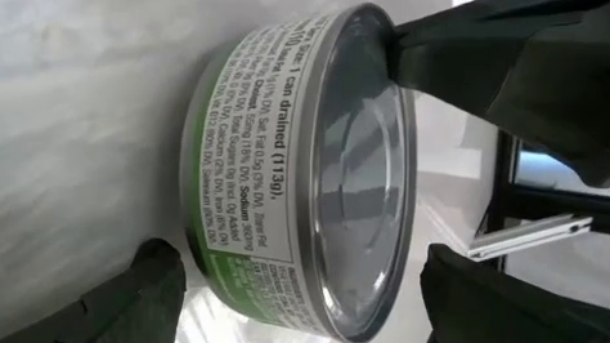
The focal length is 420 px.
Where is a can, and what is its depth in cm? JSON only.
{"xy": [300, 138], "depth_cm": 8.6}
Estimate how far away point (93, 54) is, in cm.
8.5
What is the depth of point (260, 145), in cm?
8.9
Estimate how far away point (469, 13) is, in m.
0.113
